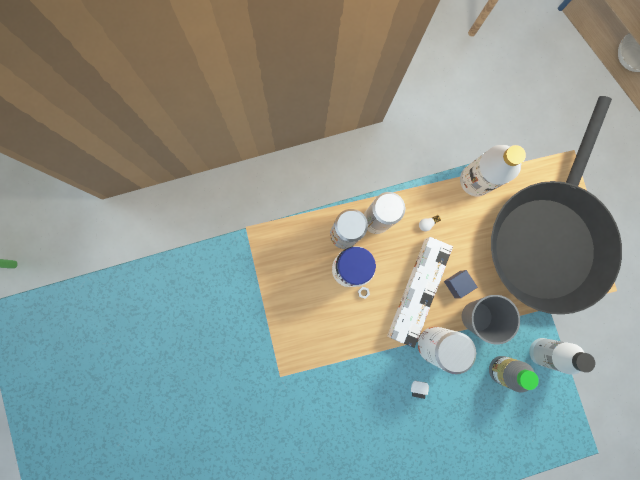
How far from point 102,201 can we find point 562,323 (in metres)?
1.631

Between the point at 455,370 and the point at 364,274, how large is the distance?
206mm

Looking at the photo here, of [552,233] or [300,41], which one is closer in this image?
[552,233]

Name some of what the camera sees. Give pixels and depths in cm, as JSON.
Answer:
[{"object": "cup", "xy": [492, 319], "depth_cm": 87.5}]

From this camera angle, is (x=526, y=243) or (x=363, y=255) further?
(x=526, y=243)

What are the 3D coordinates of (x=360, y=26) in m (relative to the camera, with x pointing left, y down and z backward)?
(-0.085, -0.446, -1.000)

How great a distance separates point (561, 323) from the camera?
5.405 ft

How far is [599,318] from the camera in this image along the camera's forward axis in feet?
5.427

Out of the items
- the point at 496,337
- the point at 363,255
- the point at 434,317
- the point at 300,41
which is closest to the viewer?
the point at 363,255

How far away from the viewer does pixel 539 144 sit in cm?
171.4

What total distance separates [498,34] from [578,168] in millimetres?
1097

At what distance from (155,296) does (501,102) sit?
4.643ft

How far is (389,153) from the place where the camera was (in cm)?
168.9

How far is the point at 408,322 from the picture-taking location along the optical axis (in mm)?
840

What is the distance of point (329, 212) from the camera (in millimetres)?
893

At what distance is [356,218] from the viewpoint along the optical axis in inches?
29.84

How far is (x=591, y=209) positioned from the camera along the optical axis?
885 millimetres

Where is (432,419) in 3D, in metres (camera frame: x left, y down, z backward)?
(-0.202, 0.323, -0.860)
